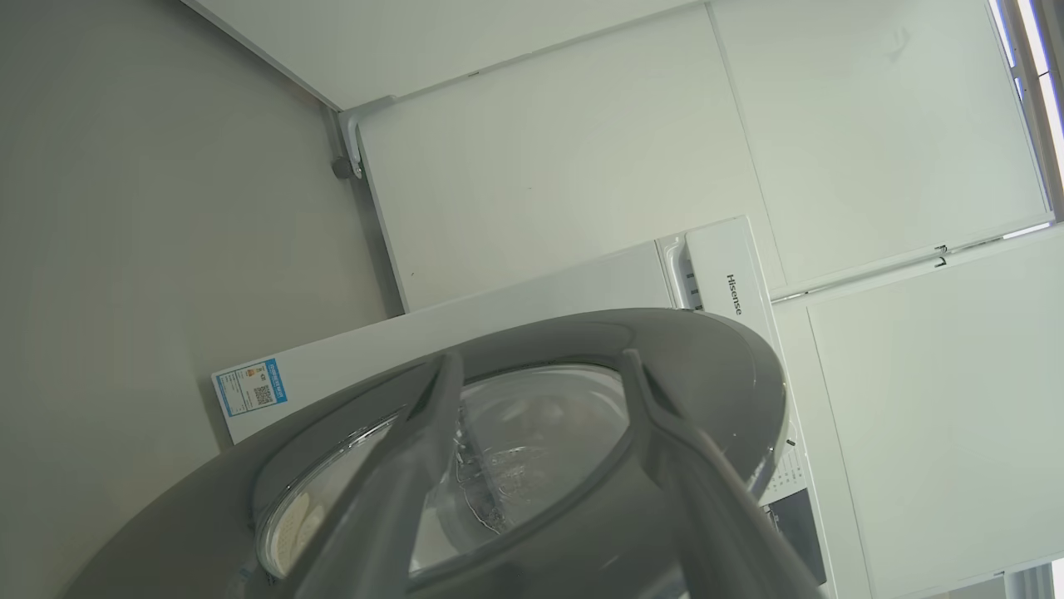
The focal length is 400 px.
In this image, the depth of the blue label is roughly 51 centimeters.
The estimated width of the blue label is 6 centimeters.
